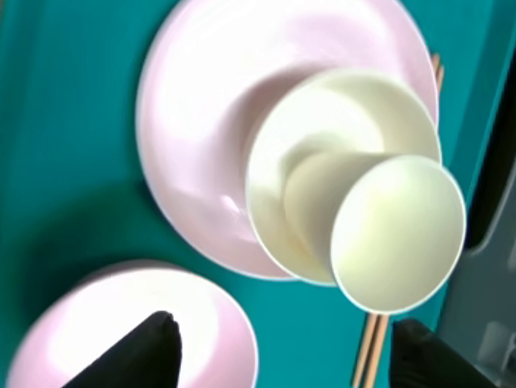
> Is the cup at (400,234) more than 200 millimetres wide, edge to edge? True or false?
false
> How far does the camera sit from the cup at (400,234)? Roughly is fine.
It's 26 centimetres away.
